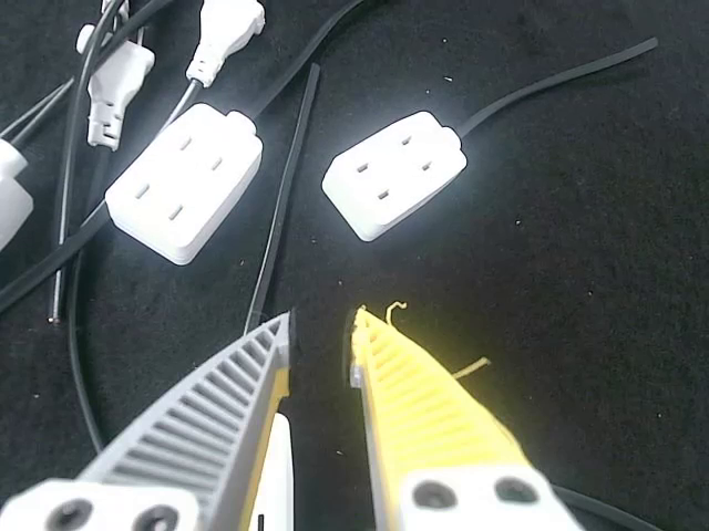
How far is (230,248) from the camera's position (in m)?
0.17

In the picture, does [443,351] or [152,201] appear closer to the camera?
[152,201]

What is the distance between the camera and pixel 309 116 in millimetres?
202

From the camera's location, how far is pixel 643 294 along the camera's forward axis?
0.682 feet

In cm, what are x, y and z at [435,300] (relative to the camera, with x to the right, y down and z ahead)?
(3.5, 1.5, 18.6)

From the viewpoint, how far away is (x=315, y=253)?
0.18m

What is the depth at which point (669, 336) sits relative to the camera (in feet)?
0.67

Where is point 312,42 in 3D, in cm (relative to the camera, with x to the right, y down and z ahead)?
(-1.2, -9.1, 21.0)

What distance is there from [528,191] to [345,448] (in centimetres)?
12.9

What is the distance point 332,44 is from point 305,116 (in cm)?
4.1

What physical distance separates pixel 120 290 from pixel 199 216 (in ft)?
0.12

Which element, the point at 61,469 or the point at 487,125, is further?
the point at 487,125

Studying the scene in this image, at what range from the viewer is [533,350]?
18.8cm

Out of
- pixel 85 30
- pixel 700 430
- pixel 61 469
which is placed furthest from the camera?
pixel 700 430

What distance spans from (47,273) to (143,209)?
3.2 cm

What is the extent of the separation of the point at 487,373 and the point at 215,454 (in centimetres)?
12.1

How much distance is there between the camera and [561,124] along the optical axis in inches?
9.06

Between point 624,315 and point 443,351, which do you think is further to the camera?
point 624,315

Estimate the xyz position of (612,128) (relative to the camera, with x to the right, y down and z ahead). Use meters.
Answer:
(0.126, -0.062, 0.236)

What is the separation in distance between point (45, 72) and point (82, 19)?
0.089ft

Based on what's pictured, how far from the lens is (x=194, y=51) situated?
7.68 inches

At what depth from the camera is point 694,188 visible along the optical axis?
23.5cm

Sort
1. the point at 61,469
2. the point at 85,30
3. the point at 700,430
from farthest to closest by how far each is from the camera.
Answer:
1. the point at 700,430
2. the point at 85,30
3. the point at 61,469
